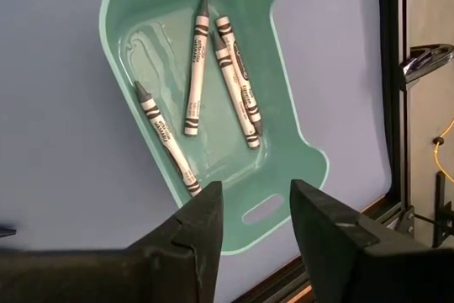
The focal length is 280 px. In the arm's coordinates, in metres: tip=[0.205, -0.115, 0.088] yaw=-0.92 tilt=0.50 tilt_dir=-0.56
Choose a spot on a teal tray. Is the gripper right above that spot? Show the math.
Teal tray: pixel (298, 160)
Spot straight below the gripper: (183, 155)
Gap right in the picture ≈ 0.082 m
Gap up in the picture ≈ -0.007 m
Picture right, in the arm's axes = (cos(yaw), sin(yaw)) = (cos(-0.92), sin(-0.92)) = (0.606, -0.796)
Picture up, in the arm's axes = (-sin(yaw), cos(yaw)) = (0.796, 0.606)
Move = gap right × picture right + gap up × picture up = 0.082 × (0.606, -0.796) + (-0.007) × (0.796, 0.606) = (0.044, -0.070) m
Goal = tip + move = (0.205, -0.115) + (0.044, -0.070) = (0.249, -0.185) m
Distance to move = √(0.044² + (-0.070)²) = 0.083 m
Lined up (within 0.02 m)? 0.083 ≥ 0.02, so no
